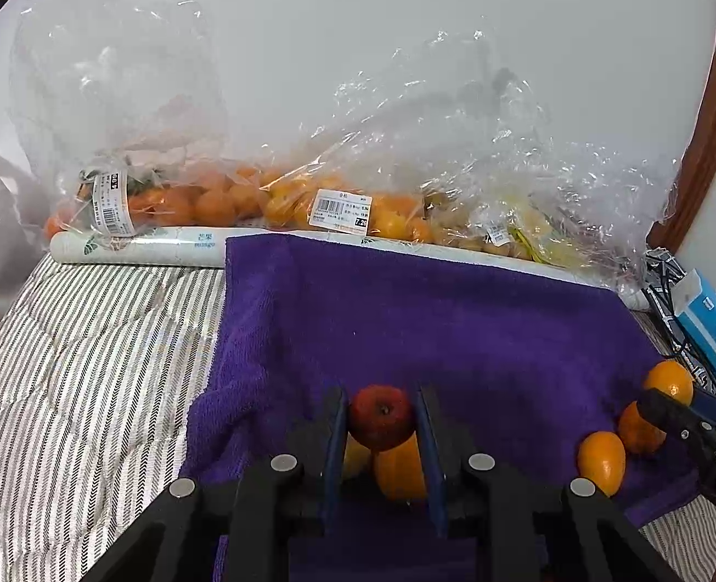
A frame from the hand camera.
(1) From where this photo was taken, how far away is the purple towel near (441, 327), in inches? Just the number.
Solution: 9.3
(2) Locate a red apple and estimate the distance from the camera (inches).
Solution: (381, 415), 4.1 in
(3) What's the distance to the point at (220, 383) from the camera position, in inches? Just the number.
Solution: 5.4
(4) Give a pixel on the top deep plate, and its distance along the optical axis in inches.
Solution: Not in this picture
(5) Which is closer to the camera if you compare the orange fruit near (399, 471) and the point at (493, 267)?
Solution: orange fruit near (399, 471)
